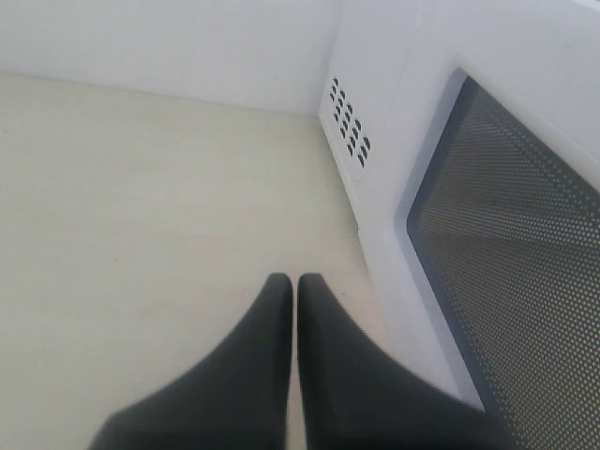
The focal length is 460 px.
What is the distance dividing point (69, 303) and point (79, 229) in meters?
0.084

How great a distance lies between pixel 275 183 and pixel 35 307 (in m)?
0.265

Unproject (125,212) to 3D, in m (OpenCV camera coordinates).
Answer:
(-0.159, 0.008, 0.425)

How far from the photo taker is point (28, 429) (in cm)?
25.5

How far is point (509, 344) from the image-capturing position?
9.02 inches

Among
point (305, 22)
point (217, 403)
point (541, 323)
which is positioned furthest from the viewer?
point (305, 22)

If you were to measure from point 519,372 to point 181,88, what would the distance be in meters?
0.546

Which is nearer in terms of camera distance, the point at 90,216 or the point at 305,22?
the point at 90,216

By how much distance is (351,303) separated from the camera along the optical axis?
0.382m

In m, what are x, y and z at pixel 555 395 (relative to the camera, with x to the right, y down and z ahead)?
(0.110, 0.082, 0.199)

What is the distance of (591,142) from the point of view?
0.597 ft

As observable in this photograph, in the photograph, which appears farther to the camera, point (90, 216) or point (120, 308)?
point (90, 216)

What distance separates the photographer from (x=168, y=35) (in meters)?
0.589

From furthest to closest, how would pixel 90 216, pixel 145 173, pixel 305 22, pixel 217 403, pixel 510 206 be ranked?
1. pixel 305 22
2. pixel 145 173
3. pixel 90 216
4. pixel 510 206
5. pixel 217 403

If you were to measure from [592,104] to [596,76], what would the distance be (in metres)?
0.011

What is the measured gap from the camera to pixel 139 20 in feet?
1.887

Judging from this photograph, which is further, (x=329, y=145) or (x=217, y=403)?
(x=329, y=145)

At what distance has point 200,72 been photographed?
0.622m

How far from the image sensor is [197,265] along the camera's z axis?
0.385 m

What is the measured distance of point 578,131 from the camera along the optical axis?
18.8cm

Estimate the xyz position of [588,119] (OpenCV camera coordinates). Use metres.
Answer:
(0.114, -0.033, 0.184)

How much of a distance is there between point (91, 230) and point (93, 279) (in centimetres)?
6.1

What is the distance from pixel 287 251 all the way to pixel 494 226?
0.211 m
